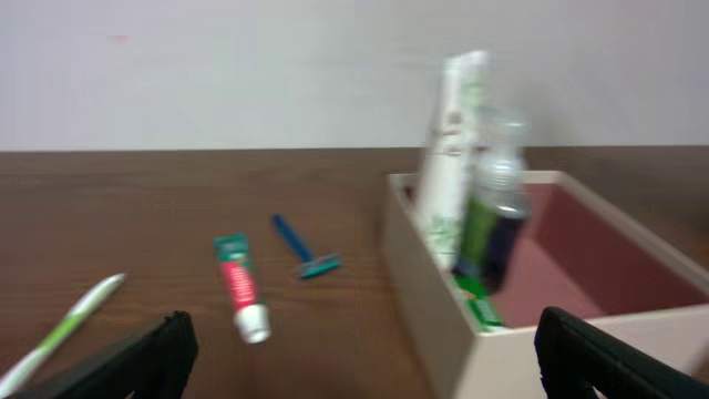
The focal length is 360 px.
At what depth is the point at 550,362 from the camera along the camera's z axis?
89 millimetres

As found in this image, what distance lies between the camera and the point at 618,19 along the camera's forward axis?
59.8cm

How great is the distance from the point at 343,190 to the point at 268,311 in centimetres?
23.2

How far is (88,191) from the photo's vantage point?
1.511 feet

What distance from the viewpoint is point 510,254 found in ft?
1.06

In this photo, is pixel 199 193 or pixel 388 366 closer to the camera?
pixel 388 366

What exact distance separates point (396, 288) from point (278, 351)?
4.78 inches

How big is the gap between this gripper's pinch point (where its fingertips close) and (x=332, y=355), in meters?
0.20

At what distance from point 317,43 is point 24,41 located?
38.8 cm

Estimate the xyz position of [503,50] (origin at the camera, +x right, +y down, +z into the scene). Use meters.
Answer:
(0.241, -0.248, 0.592)

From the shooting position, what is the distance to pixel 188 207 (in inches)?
17.44

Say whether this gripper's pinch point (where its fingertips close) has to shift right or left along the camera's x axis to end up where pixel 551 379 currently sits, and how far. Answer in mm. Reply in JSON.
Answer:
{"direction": "right", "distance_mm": 49}

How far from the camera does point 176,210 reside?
43.7 centimetres

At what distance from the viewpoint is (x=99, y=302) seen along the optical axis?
1.000 ft

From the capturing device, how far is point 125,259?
35.6cm

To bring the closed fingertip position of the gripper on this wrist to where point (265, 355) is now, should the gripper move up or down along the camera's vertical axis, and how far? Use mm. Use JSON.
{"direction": "down", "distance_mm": 85}

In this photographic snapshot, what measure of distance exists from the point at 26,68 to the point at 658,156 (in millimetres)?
1078

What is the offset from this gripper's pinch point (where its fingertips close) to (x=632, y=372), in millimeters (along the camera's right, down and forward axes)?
(50, -3, -32)

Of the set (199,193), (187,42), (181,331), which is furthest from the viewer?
(187,42)

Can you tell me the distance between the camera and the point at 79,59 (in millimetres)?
495

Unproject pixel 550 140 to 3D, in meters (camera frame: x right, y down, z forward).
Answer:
(0.374, -0.118, 0.698)

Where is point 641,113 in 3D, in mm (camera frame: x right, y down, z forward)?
(561, -172, 703)

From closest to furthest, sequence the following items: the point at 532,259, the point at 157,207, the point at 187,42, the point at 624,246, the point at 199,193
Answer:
1. the point at 624,246
2. the point at 532,259
3. the point at 157,207
4. the point at 199,193
5. the point at 187,42

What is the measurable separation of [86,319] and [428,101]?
541 millimetres

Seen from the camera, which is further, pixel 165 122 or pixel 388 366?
pixel 165 122

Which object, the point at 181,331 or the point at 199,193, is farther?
the point at 199,193

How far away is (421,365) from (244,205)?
0.29 meters
